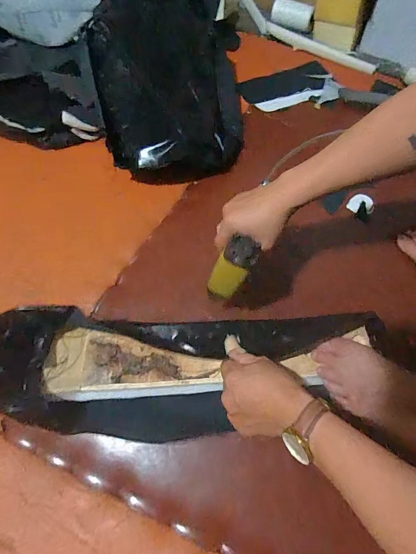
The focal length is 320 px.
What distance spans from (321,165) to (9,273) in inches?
22.46

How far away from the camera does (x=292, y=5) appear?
2.789 feet

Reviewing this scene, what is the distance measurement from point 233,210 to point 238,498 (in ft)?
1.244

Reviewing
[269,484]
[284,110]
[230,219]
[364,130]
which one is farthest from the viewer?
[284,110]

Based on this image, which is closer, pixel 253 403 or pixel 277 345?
pixel 253 403

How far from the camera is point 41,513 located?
48.0 cm

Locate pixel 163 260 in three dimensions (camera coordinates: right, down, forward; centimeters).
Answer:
(-7.4, -3.9, 60.9)

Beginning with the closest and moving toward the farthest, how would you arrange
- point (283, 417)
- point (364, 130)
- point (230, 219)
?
point (364, 130), point (283, 417), point (230, 219)

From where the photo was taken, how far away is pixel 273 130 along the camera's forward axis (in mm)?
751

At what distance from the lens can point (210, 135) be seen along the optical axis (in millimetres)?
680

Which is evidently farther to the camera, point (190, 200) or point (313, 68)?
point (313, 68)

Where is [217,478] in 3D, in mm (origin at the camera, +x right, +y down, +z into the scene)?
(20, 262, 485)

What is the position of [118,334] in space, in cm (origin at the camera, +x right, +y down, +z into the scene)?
(-11.8, 7.2, 48.9)

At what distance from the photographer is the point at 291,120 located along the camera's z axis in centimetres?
75.3

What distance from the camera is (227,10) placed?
94.5 centimetres

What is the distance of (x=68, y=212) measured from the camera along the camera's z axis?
0.663 metres

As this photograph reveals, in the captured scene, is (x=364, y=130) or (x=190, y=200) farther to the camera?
(x=190, y=200)

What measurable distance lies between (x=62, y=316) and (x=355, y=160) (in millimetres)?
421

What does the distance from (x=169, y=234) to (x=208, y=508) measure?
42.1cm

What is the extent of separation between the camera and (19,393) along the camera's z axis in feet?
1.449

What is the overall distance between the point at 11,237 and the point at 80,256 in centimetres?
13.5

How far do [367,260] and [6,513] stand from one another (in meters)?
0.634

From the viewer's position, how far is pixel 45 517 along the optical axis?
479 mm
